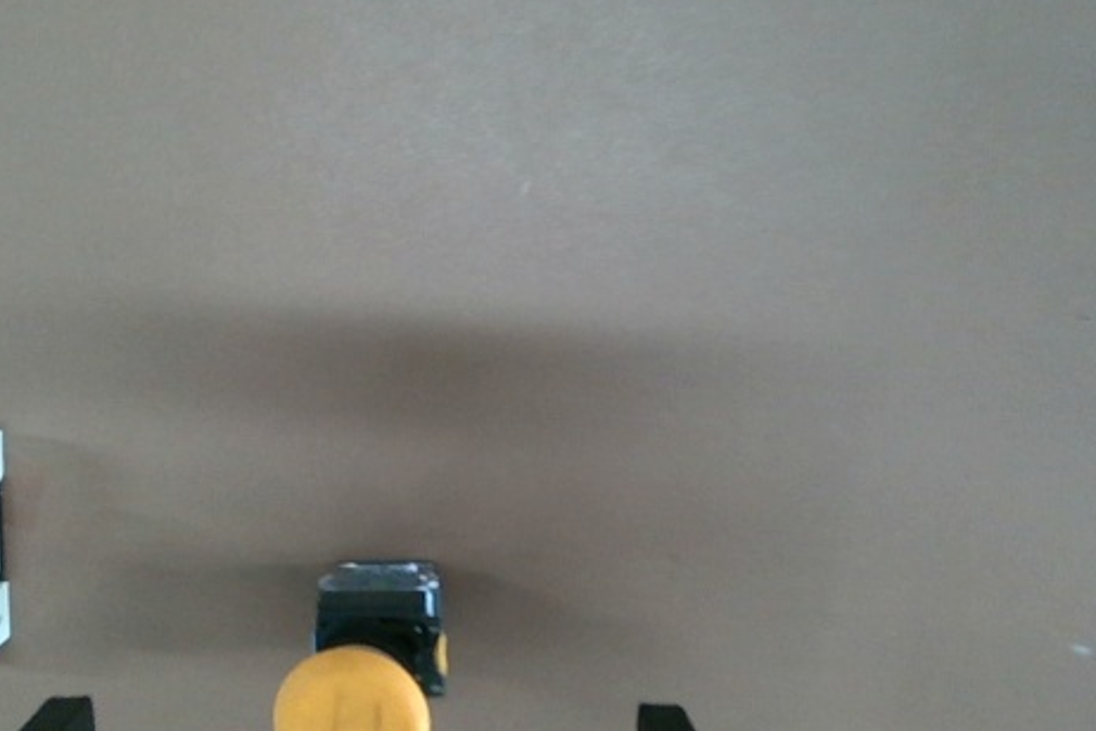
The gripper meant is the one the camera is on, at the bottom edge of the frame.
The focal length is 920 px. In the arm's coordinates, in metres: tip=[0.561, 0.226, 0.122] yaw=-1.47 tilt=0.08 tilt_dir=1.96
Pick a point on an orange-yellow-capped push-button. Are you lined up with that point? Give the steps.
Orange-yellow-capped push-button: at (359, 694)
Spot straight below the gripper: (428, 521)
Offset right in the picture ≈ -0.012 m
Offset up in the picture ≈ -0.023 m
Picture right, in the arm's axes = (cos(yaw), sin(yaw)) = (cos(-1.47), sin(-1.47)) = (0.101, -0.995)
Picture up, in the arm's axes = (-sin(yaw), cos(yaw)) = (0.995, 0.101)
Move = offset right * picture right + offset up * picture up = -0.012 * (0.101, -0.995) + (-0.023) * (0.995, 0.101) = (-0.024, 0.010) m
New position = tip + move = (0.561, 0.226) + (-0.024, 0.010) = (0.537, 0.236) m
Distance to move = sqrt((-0.024)^2 + 0.010^2) = 0.026 m
Lined up (within 0.02 m)? 0.026 >= 0.02, so no
